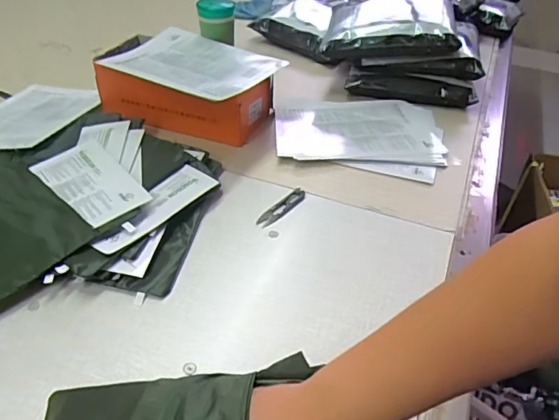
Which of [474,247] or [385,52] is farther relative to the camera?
[385,52]

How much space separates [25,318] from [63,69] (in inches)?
34.29

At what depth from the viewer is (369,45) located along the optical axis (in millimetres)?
1012

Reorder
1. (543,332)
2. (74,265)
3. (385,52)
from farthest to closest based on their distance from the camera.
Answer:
(385,52)
(74,265)
(543,332)

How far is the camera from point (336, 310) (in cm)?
59.7

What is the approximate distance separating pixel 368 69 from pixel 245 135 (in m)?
0.36

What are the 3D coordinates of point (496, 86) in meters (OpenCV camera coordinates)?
(0.605, -0.343, 1.320)

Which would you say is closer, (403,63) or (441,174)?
(441,174)

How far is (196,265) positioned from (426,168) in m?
0.46

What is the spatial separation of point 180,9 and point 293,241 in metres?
1.01

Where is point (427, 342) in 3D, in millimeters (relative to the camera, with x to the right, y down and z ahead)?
(102, 91, 326)

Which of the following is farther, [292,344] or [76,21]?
[76,21]

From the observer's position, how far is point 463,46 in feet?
3.46

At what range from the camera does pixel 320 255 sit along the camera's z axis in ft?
2.21

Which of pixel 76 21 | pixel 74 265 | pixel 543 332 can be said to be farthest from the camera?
pixel 76 21

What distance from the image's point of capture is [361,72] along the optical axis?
106.6 cm

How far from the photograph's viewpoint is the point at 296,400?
0.35 m

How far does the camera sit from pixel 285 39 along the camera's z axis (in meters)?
1.22

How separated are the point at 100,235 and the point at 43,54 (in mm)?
833

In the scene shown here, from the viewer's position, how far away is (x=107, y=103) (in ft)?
2.99

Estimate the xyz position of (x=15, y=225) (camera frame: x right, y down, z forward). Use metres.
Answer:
(-0.358, 0.022, 0.641)

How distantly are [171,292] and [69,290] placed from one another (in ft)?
0.42

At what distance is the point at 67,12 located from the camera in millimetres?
1297
